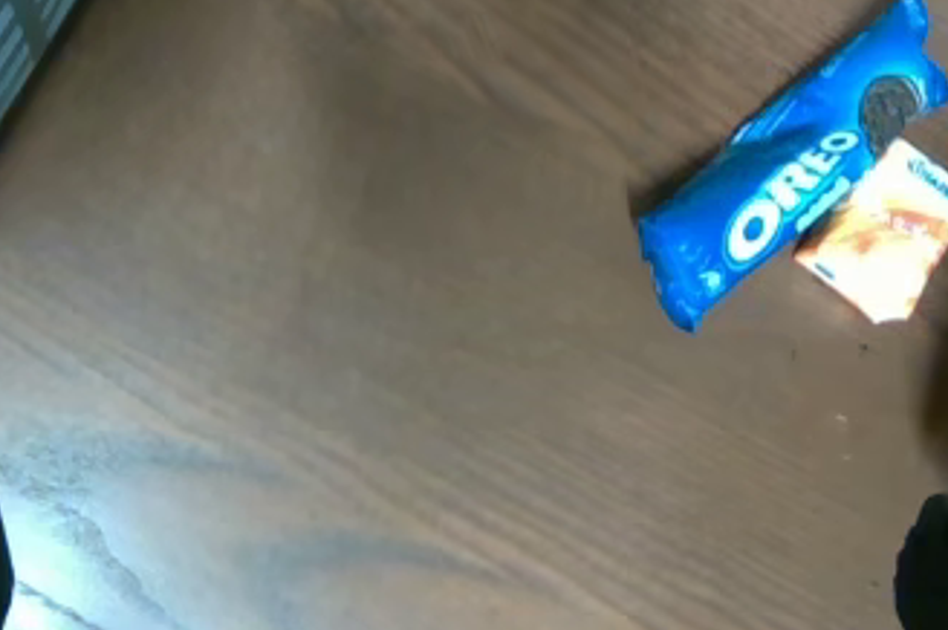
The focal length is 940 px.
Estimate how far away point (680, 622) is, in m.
0.410
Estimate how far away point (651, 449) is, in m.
0.417
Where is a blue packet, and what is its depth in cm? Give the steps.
Pixel: (804, 148)
Edge pixels: (758, 114), (836, 203)
Size in the image = √((836 − 758)² + (203 − 114)²) = 118 px
Actual size ≈ 5.5 cm
Depth = focal length × actual size ÷ size in the image = 940 × 5.5 ÷ 118 = 43.8 cm
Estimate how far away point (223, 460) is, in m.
0.374
